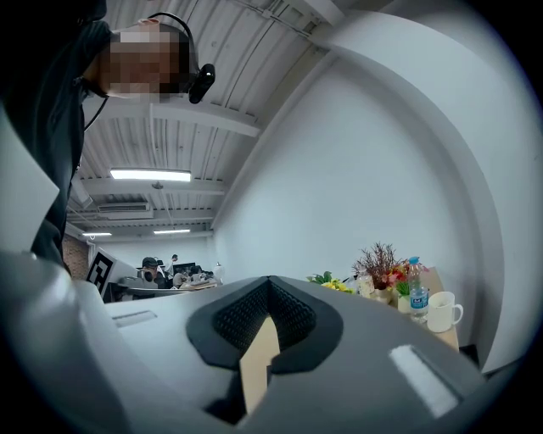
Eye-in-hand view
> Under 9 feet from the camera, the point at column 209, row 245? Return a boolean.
false
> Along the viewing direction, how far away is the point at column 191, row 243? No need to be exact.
13 feet
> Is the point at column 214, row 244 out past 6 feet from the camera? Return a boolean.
true
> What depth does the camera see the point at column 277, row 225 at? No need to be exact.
5 feet
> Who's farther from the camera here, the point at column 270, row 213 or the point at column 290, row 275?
the point at column 270, row 213
